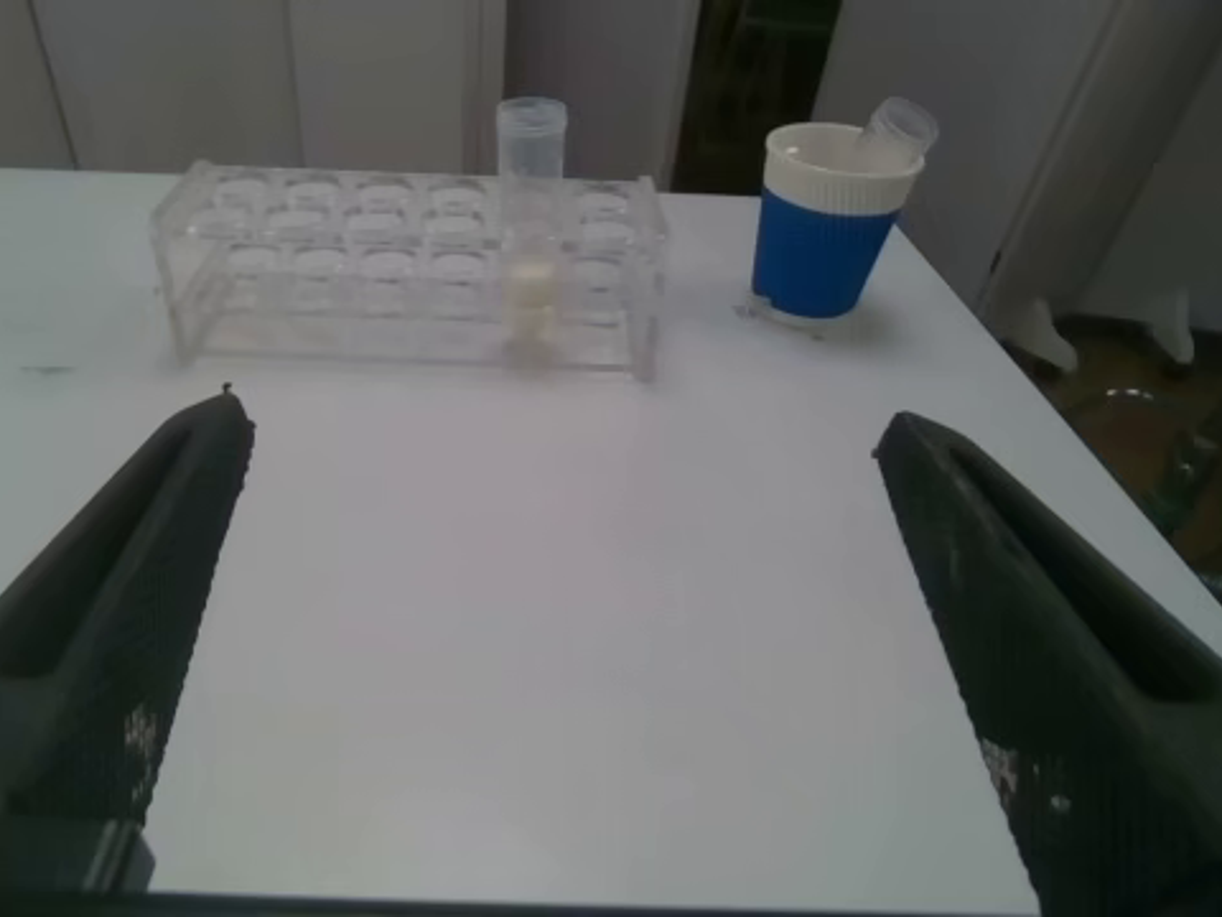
<question>The length of the blue-sleeved cup seen at column 833, row 189 is what (cm)?</question>
<answer>About 10.3 cm.</answer>
<question>width check, the blue-sleeved cup seen at column 833, row 189 vs 4 cm: is it wider</question>
<answer>Yes.</answer>
<question>Checking: how far is the blue-sleeved cup seen at column 833, row 189 from my camera right now (cm)?</question>
<answer>About 40.1 cm.</answer>
